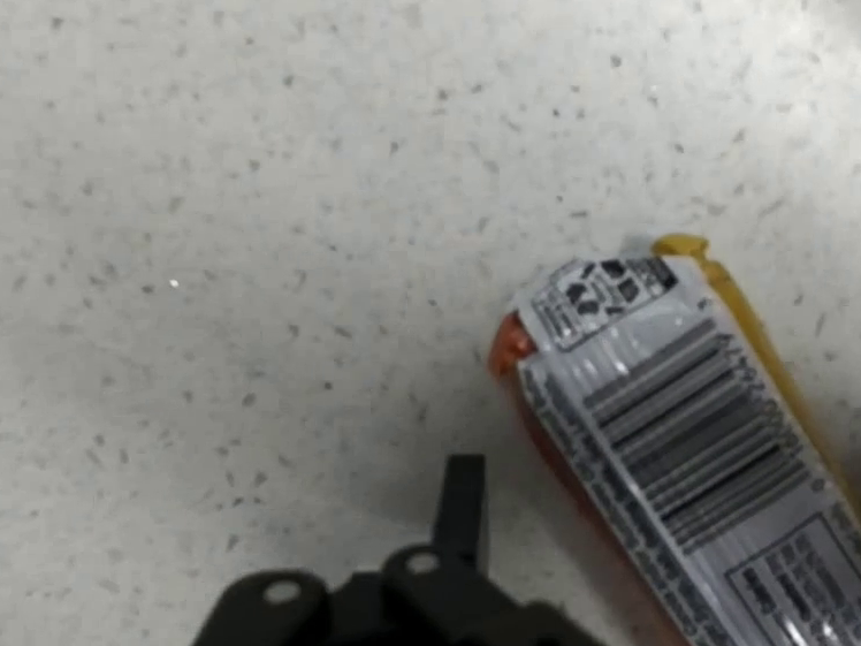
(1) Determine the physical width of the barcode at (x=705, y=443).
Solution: I'd put it at 2.8 cm.
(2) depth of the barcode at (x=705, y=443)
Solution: It's about 14.9 cm away.
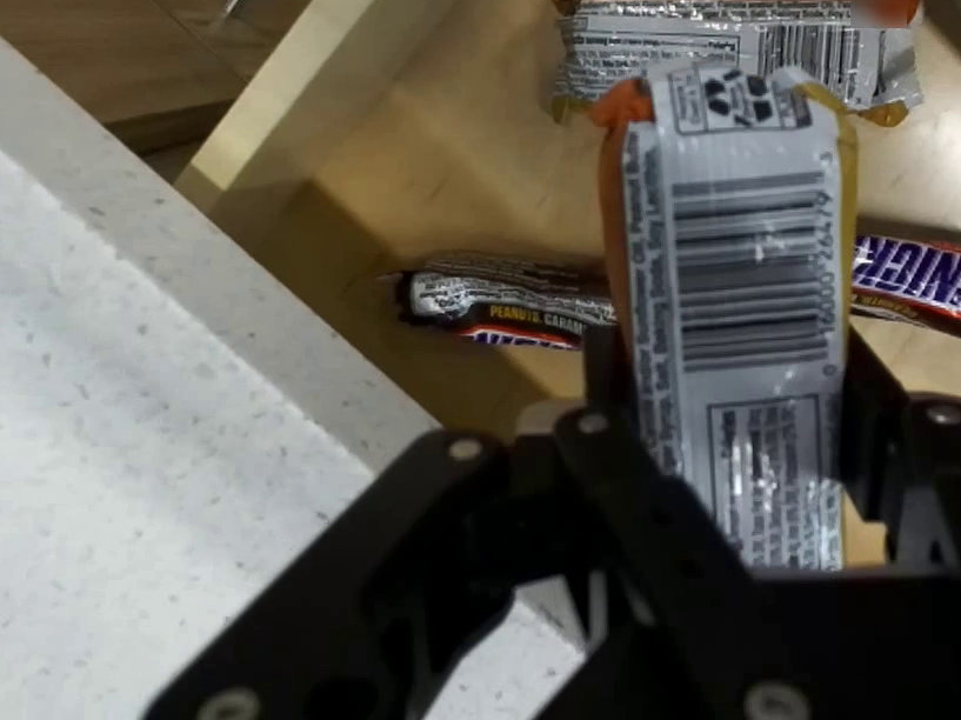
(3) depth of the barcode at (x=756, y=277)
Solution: It's about 13.9 cm away.
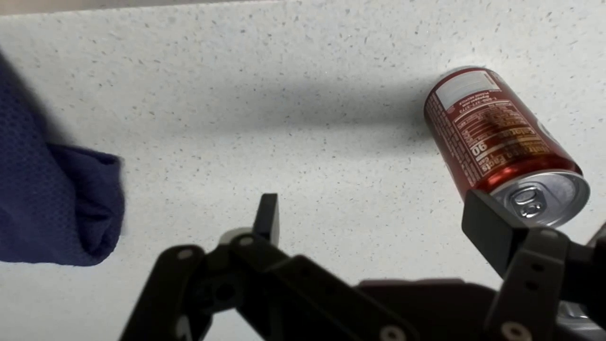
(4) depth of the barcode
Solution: It's about 22.2 cm away.
